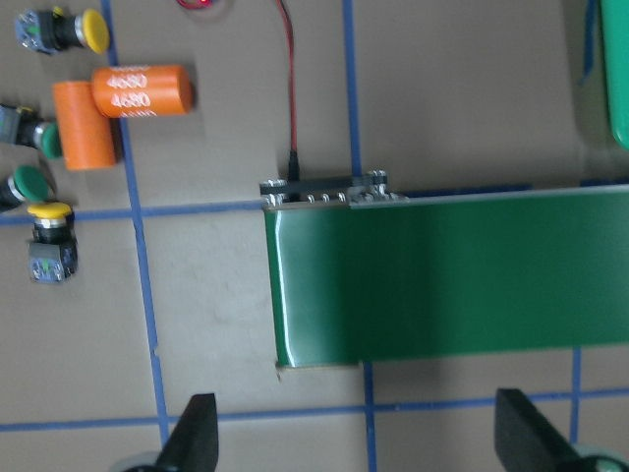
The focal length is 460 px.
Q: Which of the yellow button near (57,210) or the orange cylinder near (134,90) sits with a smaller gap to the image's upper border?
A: the orange cylinder
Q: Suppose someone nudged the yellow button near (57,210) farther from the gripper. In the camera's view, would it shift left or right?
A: left
